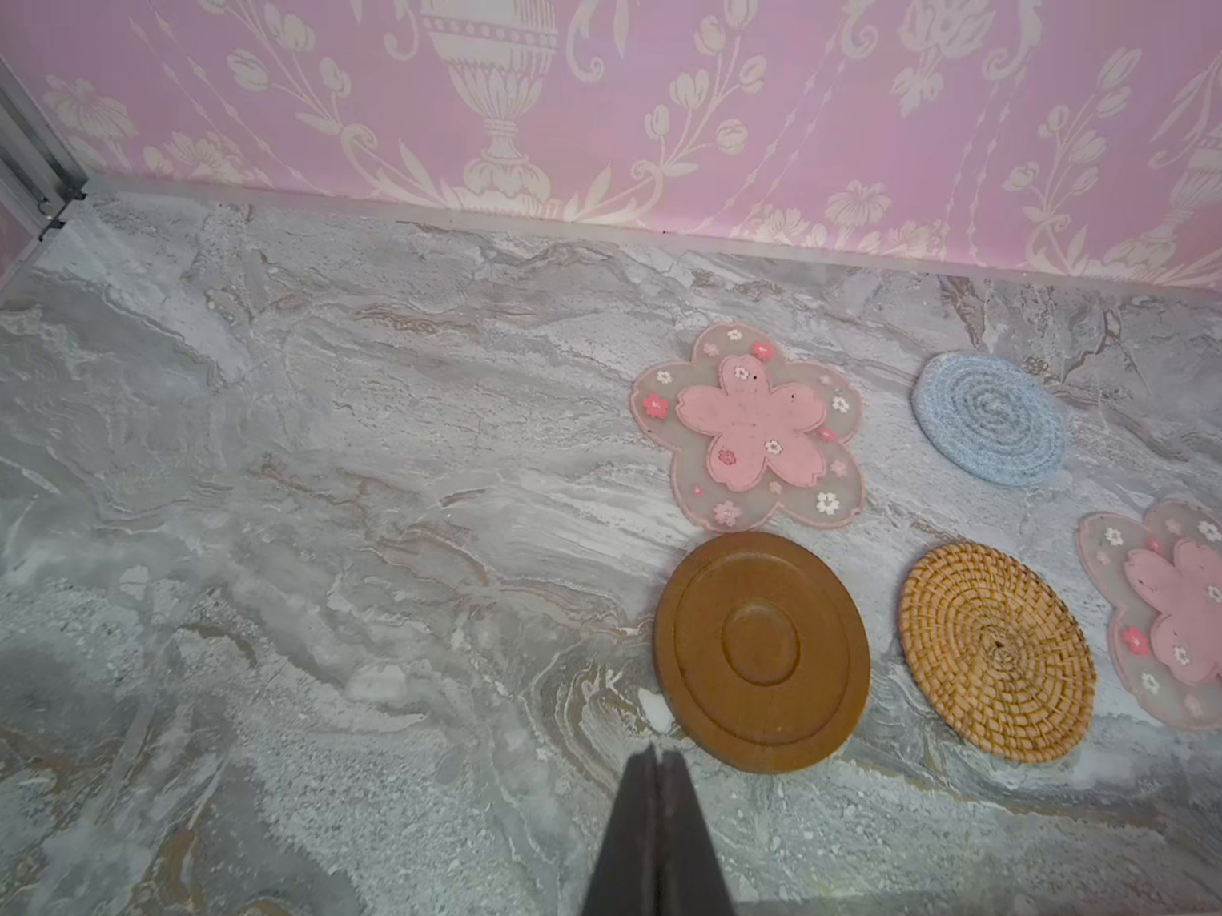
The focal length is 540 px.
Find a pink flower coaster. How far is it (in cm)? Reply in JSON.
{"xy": [753, 415], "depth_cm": 34.8}
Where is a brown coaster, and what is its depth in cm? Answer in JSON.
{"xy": [757, 622], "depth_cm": 27.8}
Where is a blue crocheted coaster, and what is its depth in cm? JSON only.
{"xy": [987, 415], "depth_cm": 37.0}
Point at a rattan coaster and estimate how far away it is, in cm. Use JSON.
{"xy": [998, 655], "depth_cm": 28.8}
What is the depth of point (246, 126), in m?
0.379
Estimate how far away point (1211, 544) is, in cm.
34.6
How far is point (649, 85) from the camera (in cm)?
36.3
